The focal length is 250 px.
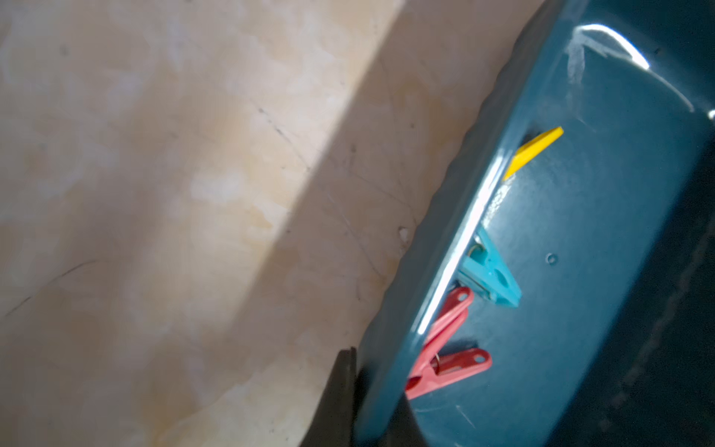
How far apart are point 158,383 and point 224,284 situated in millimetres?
55

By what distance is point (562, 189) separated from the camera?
0.13 m

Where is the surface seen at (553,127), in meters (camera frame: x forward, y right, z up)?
(0.126, 0.097, 0.044)

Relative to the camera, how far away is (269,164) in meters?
0.12

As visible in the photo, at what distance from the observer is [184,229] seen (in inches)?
4.59

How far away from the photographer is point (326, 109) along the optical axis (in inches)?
4.68

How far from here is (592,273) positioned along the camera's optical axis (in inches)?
5.21

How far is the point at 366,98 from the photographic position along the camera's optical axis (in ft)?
0.39

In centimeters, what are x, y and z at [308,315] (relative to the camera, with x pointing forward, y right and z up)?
(12.4, -2.6, -4.4)

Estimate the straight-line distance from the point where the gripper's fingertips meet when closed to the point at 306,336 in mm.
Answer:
40

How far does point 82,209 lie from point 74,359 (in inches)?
2.57

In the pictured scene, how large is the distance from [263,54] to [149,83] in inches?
2.05

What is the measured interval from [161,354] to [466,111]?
183mm

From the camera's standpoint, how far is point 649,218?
0.433 ft

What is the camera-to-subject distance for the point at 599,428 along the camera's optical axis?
0.13 m

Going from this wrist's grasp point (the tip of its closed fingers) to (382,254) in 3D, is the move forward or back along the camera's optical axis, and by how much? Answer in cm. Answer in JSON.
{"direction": "forward", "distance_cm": 3.0}

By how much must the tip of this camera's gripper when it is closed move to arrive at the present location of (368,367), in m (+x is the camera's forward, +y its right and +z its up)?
(-0.022, 0.002, 0.010)

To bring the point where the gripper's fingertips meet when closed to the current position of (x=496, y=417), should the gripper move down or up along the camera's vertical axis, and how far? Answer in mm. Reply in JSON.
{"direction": "down", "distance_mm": 47}

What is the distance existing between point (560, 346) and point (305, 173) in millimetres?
158

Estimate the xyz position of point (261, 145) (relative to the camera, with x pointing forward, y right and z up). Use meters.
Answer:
(0.117, -0.046, 0.033)

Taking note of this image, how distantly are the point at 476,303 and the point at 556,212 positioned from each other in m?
0.06

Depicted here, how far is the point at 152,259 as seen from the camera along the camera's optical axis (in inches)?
4.58
